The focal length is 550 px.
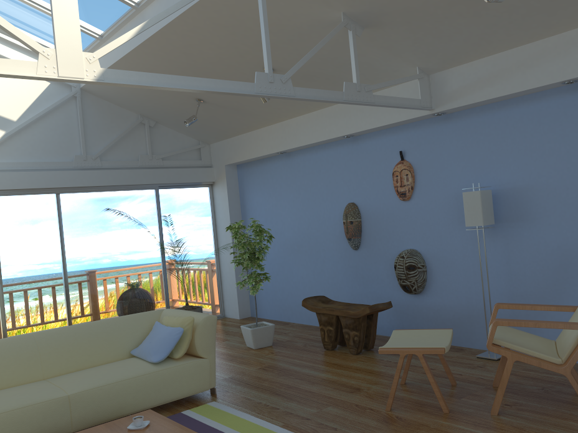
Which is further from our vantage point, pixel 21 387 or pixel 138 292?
pixel 138 292

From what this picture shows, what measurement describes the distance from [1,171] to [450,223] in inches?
198

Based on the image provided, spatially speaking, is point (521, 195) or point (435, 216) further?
point (435, 216)

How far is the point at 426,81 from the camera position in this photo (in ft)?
16.4

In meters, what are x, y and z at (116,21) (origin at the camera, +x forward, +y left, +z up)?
(5.86, 1.82, 2.06)

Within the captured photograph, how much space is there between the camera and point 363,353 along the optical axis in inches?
210

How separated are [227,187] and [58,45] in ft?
16.1

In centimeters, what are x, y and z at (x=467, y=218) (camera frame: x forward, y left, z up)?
(477, -155, -1)

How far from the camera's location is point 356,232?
610 cm

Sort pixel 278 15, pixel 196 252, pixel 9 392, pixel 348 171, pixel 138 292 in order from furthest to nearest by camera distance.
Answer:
pixel 196 252, pixel 138 292, pixel 348 171, pixel 278 15, pixel 9 392

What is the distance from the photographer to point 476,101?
15.3ft

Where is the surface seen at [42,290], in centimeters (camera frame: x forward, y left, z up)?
(661, 293, -88)

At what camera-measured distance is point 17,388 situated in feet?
12.9

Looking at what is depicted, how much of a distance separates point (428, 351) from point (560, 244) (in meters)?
1.62

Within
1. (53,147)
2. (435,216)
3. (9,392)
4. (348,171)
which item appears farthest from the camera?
(53,147)

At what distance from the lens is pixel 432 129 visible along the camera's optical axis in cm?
528

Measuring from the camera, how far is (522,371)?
429cm

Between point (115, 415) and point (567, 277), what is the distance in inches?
141

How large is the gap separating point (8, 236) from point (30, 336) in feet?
8.24

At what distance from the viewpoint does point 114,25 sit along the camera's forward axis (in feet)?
19.4

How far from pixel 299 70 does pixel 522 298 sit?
2947mm

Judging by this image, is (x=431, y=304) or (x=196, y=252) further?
(x=196, y=252)

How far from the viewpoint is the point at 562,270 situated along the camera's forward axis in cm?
440
